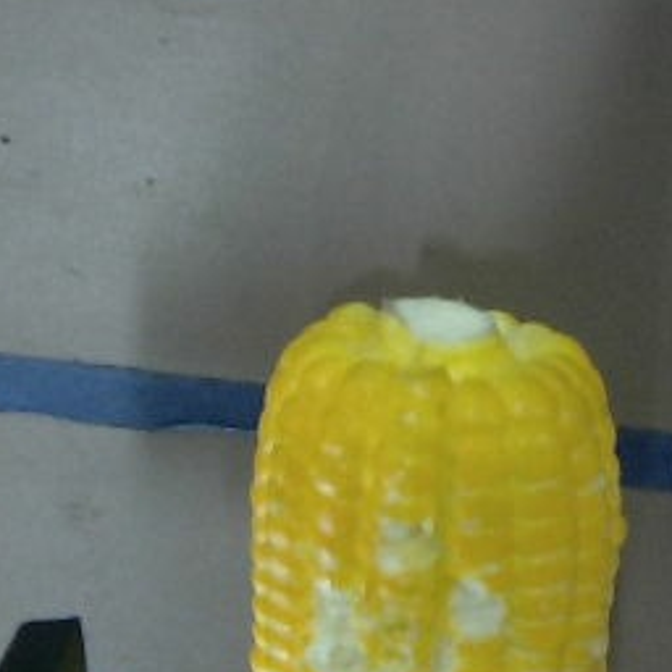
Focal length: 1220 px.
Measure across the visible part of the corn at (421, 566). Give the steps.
True size ≈ 4.8 cm
Opposite edges: (252, 564), (614, 569)
Size in pixels = √((614 - 252)² + (569 - 564)²) = 362 px
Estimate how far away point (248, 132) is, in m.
0.187
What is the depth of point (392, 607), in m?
0.148
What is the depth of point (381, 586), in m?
0.148
